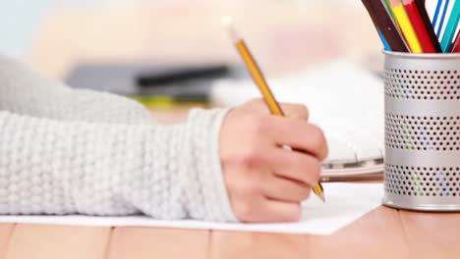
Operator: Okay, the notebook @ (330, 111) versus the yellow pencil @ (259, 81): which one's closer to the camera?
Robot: Pretty sure it's the yellow pencil.
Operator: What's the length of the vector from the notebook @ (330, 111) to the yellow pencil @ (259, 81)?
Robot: Roughly 357 mm.
